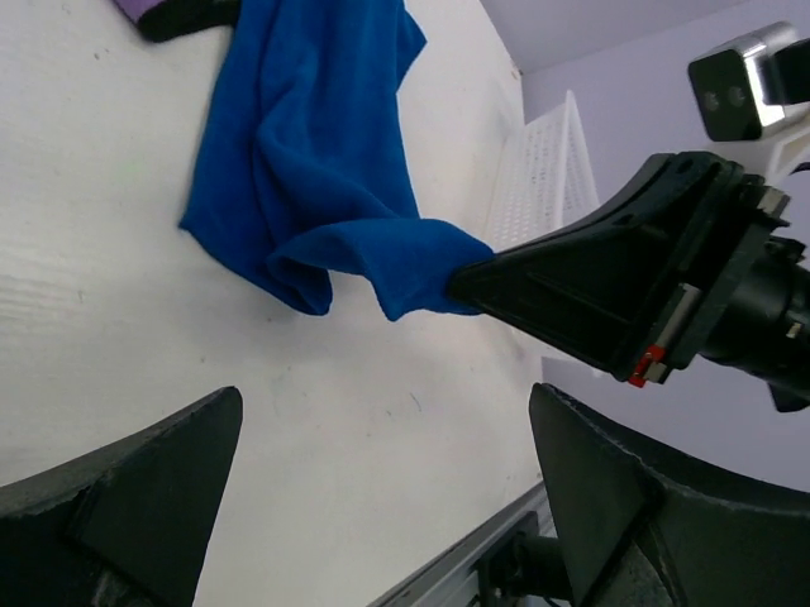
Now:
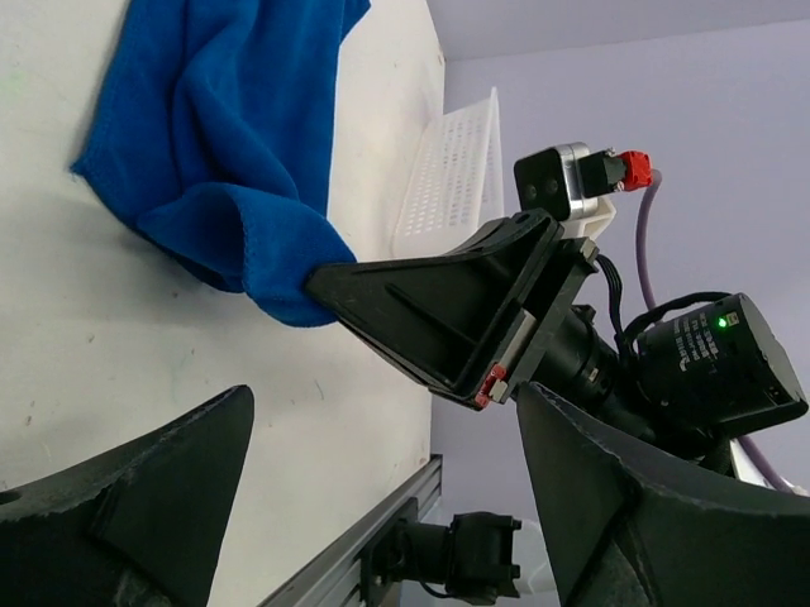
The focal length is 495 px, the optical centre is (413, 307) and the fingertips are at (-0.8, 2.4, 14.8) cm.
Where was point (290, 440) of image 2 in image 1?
[390, 449]
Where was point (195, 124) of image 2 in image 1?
[271, 175]
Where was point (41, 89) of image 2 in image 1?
[152, 167]
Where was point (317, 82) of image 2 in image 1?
[384, 119]
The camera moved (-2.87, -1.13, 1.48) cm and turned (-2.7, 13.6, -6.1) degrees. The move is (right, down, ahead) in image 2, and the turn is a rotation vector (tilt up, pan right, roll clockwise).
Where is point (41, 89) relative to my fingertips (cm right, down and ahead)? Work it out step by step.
In image 1: (152, 167)
Lens distortion: small
Without the rotation = (152, 167) rotated by (2.7, -13.6, 6.1) degrees = (-7, 75)
Shift in x = -7 − 41 = -48 px
Pixels from centre = -7 − 413 = -420 px
Depth = (focal length × move right − pixels from centre × move ahead) / shift = (495 × (-2.87) − (-420) × 1.48) / (-48) = (-1420.65 − (-621.6)) / (-48) = -799.05 / (-48) = 16.6 cm
Right of the camera ≈ -12.7 cm
Down from the camera ≈ -7.4 cm
From the fingertips = (right, down, depth) − fingertips = (-12.7, -7.4, 16.6) − (-0.8, 2.4, 14.8) = (-11.9, -9.8, 1.8) cm
Is that point where the fingertips would close? no
